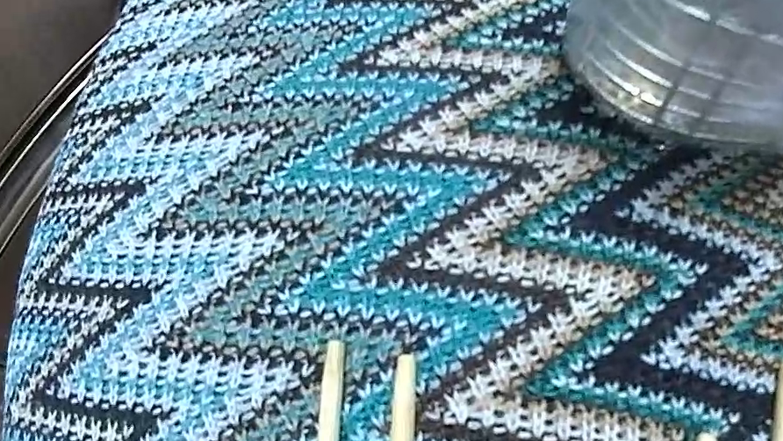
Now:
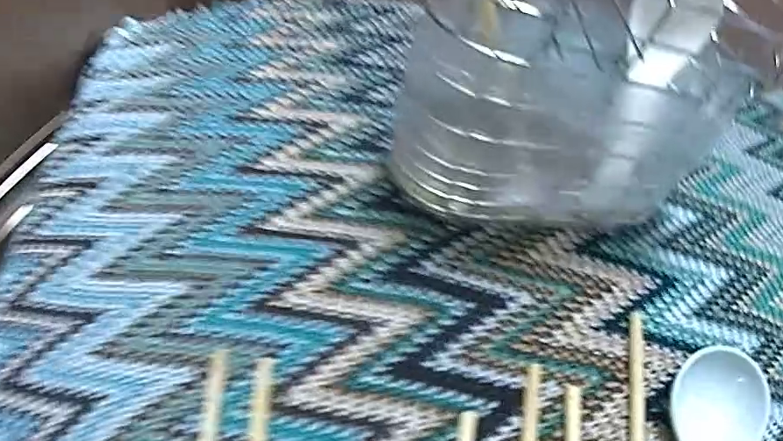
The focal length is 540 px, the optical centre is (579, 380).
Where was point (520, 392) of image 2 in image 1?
[767, 399]
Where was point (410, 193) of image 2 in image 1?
[606, 98]
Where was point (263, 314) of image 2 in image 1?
[398, 280]
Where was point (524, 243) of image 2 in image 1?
[761, 180]
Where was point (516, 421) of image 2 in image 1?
[763, 440]
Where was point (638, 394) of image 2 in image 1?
out of view
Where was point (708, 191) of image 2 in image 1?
out of view
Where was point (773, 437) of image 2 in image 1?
out of view
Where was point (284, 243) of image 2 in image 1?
[423, 171]
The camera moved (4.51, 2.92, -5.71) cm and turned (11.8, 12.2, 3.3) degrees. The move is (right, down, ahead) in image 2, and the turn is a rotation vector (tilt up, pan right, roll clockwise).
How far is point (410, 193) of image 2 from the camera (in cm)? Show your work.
Match in image 1: (606, 98)
Lens distortion: too large to triangulate
Estimated depth ≈ 21.7 cm
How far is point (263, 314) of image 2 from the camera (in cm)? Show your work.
Match in image 1: (398, 280)
Lens distortion: too large to triangulate
Estimated depth ≈ 17.8 cm
